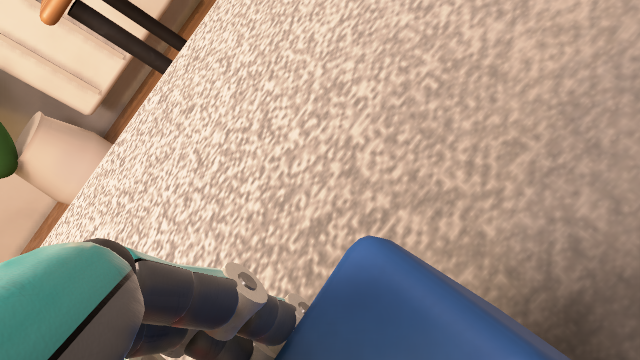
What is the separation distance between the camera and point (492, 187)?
178mm

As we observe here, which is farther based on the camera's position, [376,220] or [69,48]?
[69,48]

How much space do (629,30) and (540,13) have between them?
34 millimetres

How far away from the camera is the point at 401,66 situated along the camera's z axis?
0.783 feet

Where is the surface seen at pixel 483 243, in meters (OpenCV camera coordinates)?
(0.046, 0.018, 0.171)

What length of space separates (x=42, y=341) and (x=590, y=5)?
177mm

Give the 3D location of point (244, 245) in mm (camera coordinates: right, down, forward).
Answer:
(-33, 29, 264)

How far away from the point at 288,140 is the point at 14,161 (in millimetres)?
2121

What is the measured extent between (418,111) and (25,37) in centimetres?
231.1

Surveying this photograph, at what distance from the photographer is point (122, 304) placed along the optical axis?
0.075 metres

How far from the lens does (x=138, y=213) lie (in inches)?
14.56

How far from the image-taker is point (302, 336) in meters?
0.112

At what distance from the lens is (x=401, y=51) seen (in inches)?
9.58

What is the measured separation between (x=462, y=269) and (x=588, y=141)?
4.9 cm

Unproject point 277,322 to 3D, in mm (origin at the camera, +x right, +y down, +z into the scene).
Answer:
(-8, 27, 115)

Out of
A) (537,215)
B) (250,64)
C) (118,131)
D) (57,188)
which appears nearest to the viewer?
(537,215)

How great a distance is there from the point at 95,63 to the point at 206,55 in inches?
82.41

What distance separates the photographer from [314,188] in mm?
244

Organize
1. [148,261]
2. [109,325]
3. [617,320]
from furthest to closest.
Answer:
1. [617,320]
2. [148,261]
3. [109,325]

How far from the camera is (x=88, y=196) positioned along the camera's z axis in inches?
18.07

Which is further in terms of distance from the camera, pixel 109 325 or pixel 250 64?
pixel 250 64

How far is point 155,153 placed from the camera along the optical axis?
39.6 centimetres

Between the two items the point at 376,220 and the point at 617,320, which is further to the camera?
the point at 376,220
